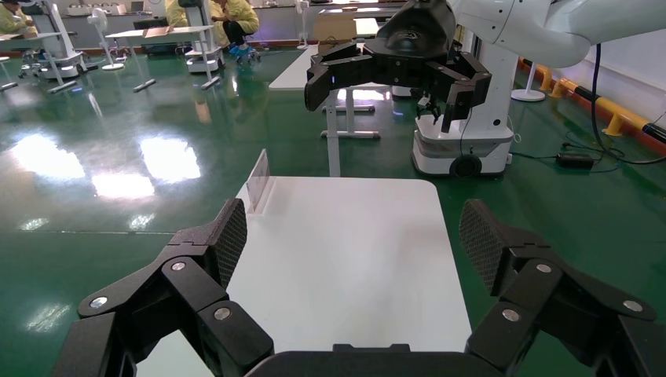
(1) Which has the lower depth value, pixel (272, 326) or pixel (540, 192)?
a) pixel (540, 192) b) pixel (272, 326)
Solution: b
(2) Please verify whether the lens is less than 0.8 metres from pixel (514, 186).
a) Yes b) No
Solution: b
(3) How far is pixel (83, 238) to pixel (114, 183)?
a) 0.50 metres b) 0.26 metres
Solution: a
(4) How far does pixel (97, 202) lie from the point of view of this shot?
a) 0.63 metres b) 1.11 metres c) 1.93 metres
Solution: c
